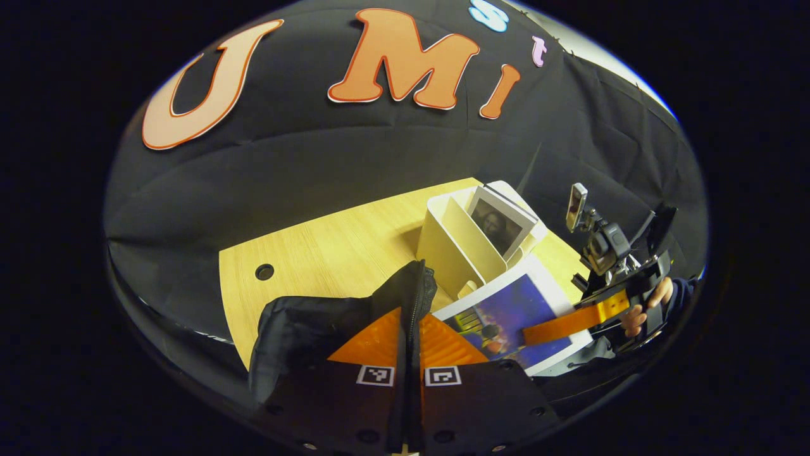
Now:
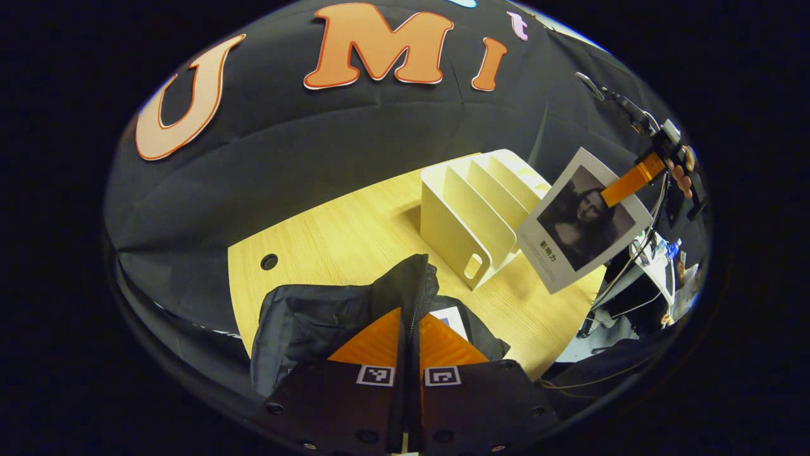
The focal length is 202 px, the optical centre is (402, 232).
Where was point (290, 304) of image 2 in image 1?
[290, 315]
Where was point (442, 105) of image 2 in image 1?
[448, 131]
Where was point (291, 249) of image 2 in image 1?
[288, 261]
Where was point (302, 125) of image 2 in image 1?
[316, 138]
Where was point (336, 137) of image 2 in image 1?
[346, 154]
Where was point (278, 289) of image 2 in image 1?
[278, 300]
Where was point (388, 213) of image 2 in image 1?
[385, 234]
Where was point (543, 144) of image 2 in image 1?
[532, 173]
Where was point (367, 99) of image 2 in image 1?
[383, 119]
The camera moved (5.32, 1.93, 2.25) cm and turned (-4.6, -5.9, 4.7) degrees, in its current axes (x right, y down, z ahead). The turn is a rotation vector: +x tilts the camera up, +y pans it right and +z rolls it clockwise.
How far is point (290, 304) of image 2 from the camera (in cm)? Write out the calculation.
Match in image 1: (290, 315)
Lens distortion: too large to triangulate
Depth by eye ≈ 33.1 cm
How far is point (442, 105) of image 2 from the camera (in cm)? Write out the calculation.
Match in image 1: (448, 131)
Lens distortion: too large to triangulate
Depth by eye ≈ 53.3 cm
